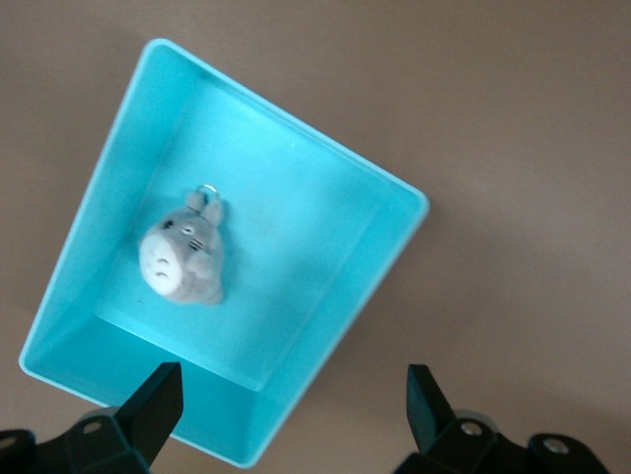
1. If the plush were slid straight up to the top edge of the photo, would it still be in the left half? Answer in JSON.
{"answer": "yes"}
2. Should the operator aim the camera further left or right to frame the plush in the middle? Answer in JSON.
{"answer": "left"}
